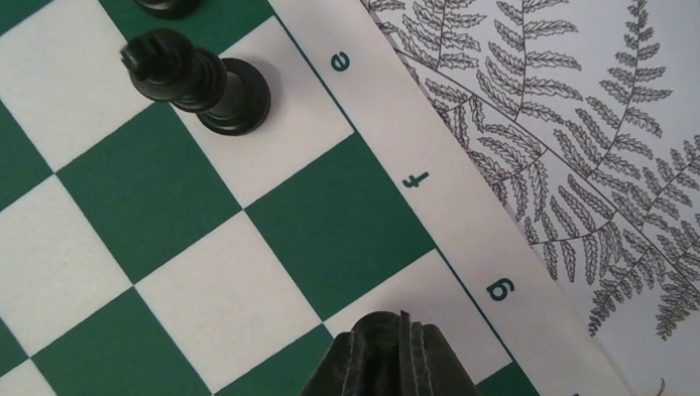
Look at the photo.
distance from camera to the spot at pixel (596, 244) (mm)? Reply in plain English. The depth is 111 mm.
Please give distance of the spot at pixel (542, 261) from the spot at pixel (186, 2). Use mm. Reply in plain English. Estimated: 114 mm.
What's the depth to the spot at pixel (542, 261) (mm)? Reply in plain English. I'd say 112 mm.
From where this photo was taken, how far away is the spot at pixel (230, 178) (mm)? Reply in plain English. Maybe 118 mm.
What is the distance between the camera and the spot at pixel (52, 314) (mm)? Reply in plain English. Its depth is about 124 mm.
